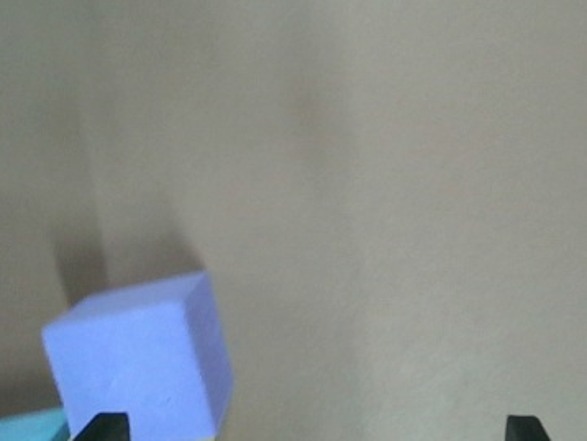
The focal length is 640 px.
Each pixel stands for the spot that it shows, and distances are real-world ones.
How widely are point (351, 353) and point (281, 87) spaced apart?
0.137 metres

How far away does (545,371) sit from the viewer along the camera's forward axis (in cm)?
32.3

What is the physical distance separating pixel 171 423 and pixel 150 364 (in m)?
0.026

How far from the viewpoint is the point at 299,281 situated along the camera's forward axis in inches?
12.60

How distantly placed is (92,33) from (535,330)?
0.264 metres

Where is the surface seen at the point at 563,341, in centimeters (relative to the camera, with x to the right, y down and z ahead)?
(14.2, 6.4, 32.1)

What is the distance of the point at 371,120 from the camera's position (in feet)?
1.017

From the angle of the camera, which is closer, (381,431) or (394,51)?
(394,51)

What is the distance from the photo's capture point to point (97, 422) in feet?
0.486

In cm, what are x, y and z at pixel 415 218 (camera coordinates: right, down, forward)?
(6.2, -0.1, 31.5)

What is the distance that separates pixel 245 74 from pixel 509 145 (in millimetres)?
135

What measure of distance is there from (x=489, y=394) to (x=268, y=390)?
115 millimetres

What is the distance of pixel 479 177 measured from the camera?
0.312 meters

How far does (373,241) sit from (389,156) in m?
0.043

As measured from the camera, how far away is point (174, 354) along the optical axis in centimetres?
26.4

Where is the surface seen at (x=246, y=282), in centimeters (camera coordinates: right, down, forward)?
(-2.2, 3.1, 32.1)

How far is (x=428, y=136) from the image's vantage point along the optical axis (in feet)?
1.018

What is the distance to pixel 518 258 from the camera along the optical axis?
317 millimetres

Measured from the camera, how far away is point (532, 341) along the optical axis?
32.2 cm
